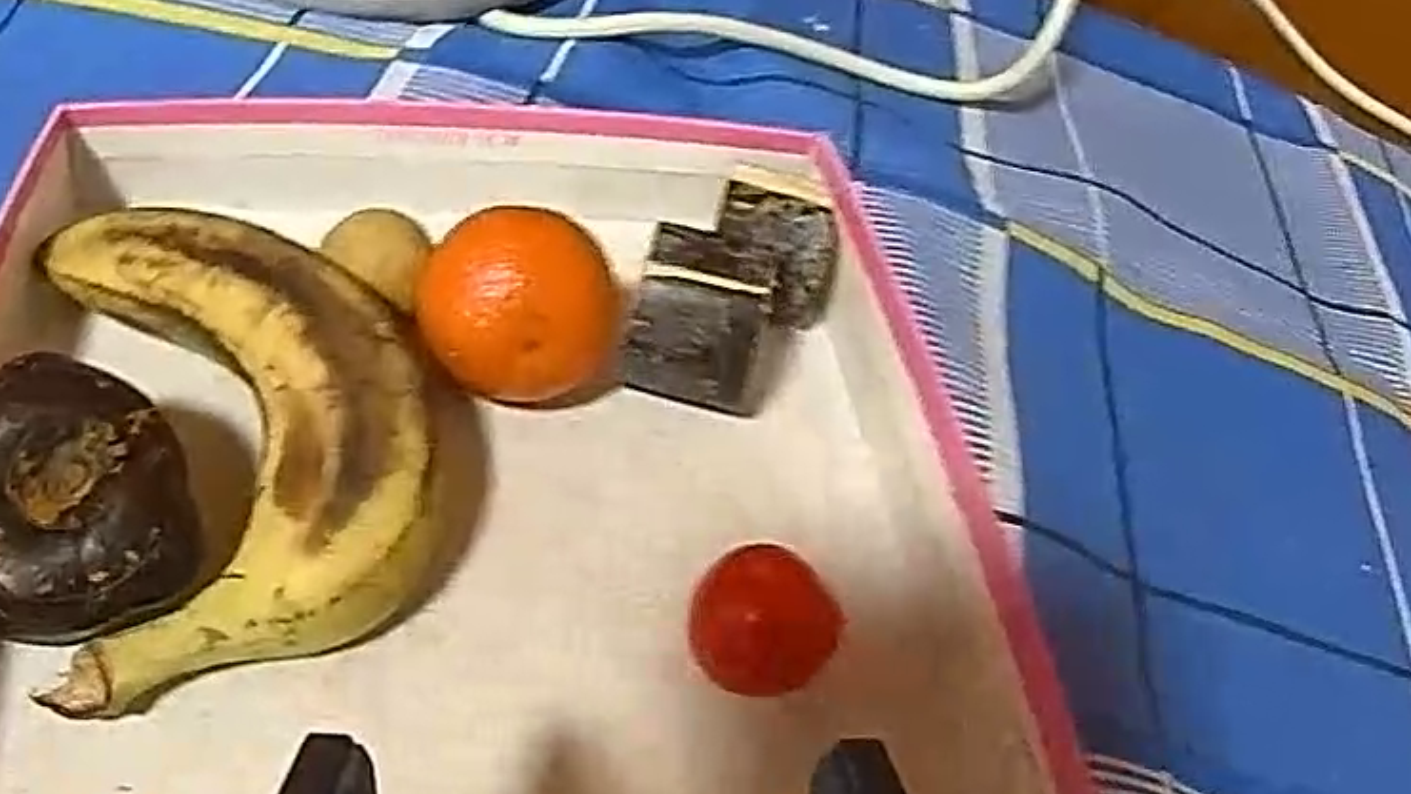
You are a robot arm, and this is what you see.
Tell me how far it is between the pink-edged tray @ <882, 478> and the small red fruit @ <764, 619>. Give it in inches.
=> Roughly 2.4 inches.
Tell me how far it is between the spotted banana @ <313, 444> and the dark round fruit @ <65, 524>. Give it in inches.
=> Roughly 1.8 inches.
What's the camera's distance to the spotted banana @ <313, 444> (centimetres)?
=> Roughly 19.7 centimetres.
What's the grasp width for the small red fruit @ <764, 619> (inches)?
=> Roughly 1.0 inches.
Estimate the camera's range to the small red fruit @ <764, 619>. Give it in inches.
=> Roughly 7.4 inches.
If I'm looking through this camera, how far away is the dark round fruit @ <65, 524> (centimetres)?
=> Roughly 17.7 centimetres.
